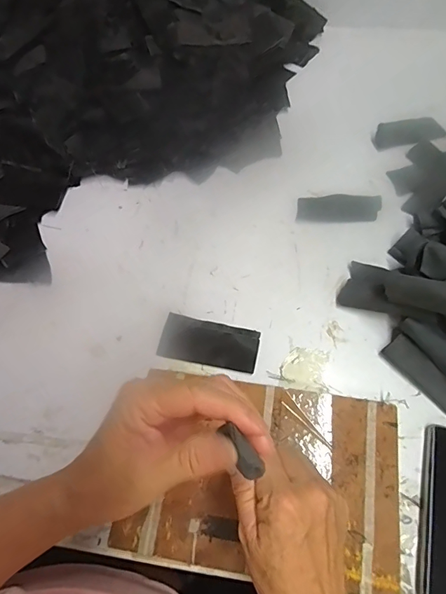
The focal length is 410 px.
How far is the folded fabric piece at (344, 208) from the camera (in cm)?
54.5
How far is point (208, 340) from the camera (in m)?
0.476
